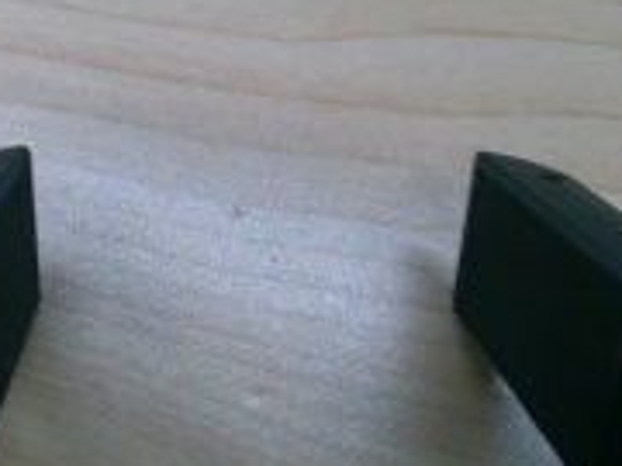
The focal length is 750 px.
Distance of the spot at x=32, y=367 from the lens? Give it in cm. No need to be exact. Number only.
10

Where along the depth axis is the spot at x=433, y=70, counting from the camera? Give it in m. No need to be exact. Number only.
0.13

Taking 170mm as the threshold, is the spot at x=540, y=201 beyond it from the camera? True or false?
False.

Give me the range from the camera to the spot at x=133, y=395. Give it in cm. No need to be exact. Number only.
10

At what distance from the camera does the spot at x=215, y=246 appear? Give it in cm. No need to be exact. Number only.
11

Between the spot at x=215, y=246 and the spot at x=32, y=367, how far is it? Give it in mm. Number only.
32

